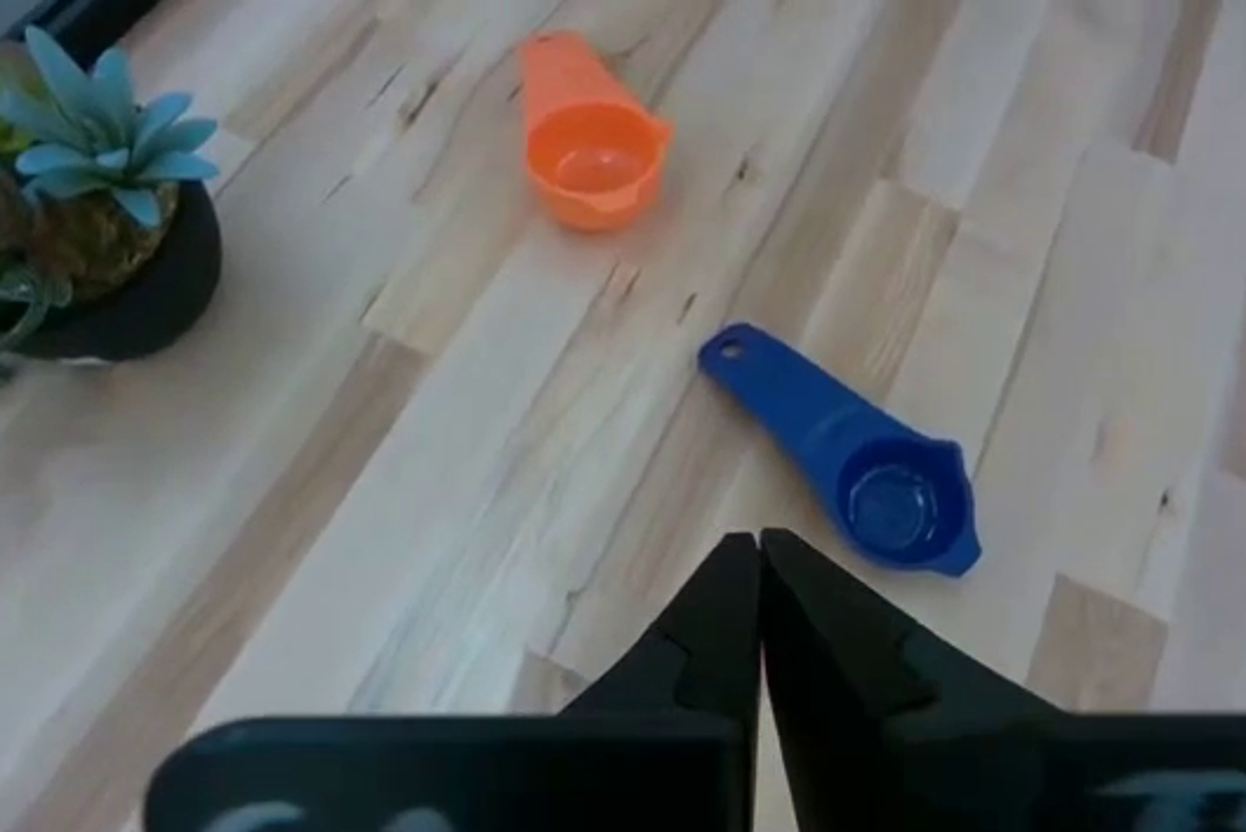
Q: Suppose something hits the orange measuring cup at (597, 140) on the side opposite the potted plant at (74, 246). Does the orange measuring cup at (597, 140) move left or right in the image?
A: left
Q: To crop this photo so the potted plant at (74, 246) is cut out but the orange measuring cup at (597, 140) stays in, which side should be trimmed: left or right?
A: left
